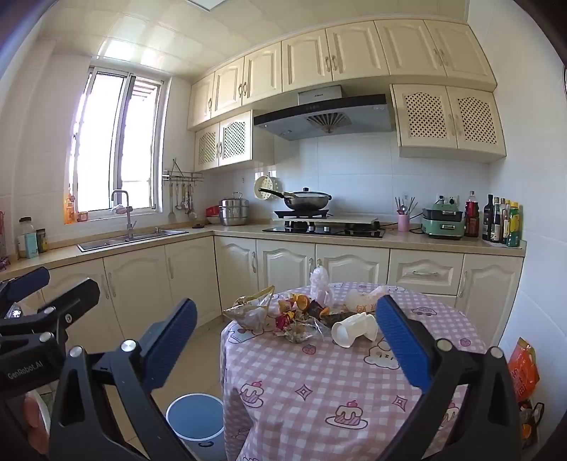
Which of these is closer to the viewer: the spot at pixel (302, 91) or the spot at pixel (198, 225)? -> spot at pixel (302, 91)
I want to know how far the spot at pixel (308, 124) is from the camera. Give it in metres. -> 1.4
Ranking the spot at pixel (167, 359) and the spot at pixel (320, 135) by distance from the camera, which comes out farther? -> spot at pixel (320, 135)
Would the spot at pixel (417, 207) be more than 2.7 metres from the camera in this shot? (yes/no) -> No.
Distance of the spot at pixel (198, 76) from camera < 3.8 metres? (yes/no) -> Yes.
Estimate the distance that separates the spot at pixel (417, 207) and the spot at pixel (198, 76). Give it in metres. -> 2.4
